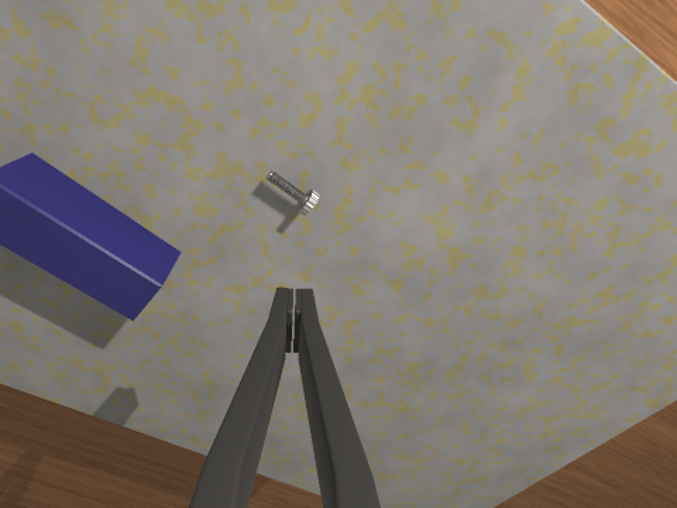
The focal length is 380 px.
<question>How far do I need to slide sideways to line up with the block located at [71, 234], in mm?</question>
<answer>It comes to 148 millimeters left.</answer>
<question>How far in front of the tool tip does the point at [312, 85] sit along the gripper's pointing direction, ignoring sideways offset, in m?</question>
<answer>0.136 meters forward.</answer>
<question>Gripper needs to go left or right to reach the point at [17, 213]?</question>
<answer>Going by the photo, left.</answer>
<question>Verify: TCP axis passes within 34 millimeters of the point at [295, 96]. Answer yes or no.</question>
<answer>No.</answer>
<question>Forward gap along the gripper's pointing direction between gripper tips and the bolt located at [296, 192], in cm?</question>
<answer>Approximately 12.2 centimeters.</answer>
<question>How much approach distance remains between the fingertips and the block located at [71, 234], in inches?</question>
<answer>The block located at [71, 234]: 3.3 inches.</answer>
